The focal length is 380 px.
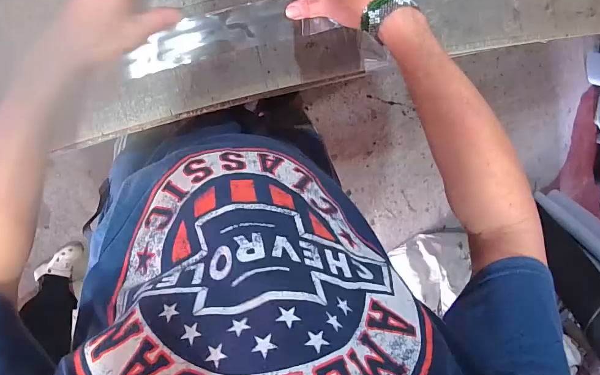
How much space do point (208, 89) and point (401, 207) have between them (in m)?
1.292

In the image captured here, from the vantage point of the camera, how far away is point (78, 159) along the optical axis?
116.1 centimetres

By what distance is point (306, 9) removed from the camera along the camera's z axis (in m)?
0.384

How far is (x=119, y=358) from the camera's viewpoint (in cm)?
17.5

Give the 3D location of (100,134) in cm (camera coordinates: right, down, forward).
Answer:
(-23.6, -6.4, 40.0)

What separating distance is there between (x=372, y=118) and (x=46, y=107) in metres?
1.233

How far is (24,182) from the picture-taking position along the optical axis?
9.68 inches

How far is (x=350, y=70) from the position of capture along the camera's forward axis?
0.451m

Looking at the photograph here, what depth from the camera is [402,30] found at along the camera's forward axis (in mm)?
311

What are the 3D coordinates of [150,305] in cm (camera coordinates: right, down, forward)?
(-8.6, 7.2, 20.3)

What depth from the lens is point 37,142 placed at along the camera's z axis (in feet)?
0.809

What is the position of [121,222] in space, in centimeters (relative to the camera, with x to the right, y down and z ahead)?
(-16.0, 3.4, 31.2)

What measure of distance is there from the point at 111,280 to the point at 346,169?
1216mm

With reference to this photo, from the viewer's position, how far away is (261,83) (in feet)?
1.399

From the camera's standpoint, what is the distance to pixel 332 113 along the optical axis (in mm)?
1330
